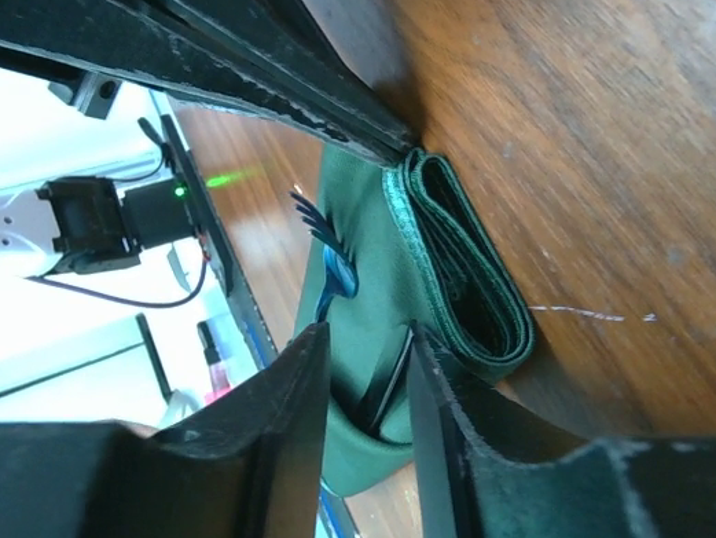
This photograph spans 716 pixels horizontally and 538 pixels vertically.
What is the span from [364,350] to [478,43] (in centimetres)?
12.5

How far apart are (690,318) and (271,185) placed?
0.784ft

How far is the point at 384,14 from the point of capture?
0.445ft

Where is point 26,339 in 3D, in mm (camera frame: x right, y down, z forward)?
(-1581, 335, 2595)

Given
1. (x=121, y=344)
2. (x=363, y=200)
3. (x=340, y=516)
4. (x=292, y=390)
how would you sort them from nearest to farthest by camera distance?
(x=292, y=390)
(x=363, y=200)
(x=340, y=516)
(x=121, y=344)

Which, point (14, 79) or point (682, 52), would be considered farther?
point (14, 79)

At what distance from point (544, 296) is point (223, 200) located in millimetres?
372

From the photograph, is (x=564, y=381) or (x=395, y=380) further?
(x=395, y=380)

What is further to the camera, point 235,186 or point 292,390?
point 235,186

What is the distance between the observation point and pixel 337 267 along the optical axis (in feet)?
0.654

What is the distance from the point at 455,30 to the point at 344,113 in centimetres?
3.1

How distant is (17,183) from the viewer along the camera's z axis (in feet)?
2.626

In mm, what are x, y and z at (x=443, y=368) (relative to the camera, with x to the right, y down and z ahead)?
(17, 20, 106)

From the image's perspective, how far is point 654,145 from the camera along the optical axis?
7.9cm

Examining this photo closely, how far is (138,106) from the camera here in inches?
30.71

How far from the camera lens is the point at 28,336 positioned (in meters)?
2.586

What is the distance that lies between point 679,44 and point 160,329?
276.2 centimetres

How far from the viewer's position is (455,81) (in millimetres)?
118

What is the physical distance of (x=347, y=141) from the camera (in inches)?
5.11

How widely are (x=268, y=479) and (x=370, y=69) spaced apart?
120mm

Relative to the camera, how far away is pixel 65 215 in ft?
1.555

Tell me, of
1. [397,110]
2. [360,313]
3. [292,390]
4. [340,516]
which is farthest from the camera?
[340,516]

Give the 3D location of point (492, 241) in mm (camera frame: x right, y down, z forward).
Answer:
(31, -6, 125)
